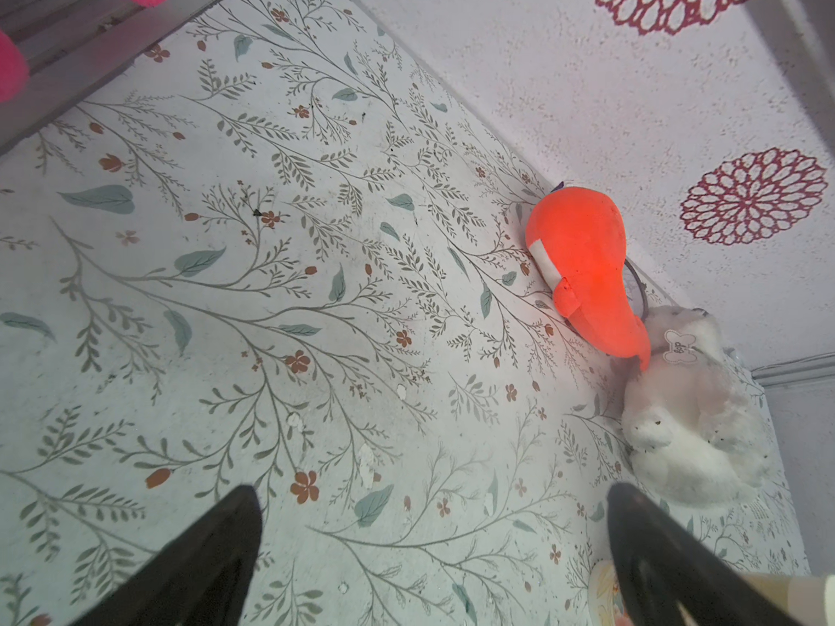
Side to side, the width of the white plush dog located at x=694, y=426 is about 5.0 in.
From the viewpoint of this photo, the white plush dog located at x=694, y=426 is 15.0 in away.
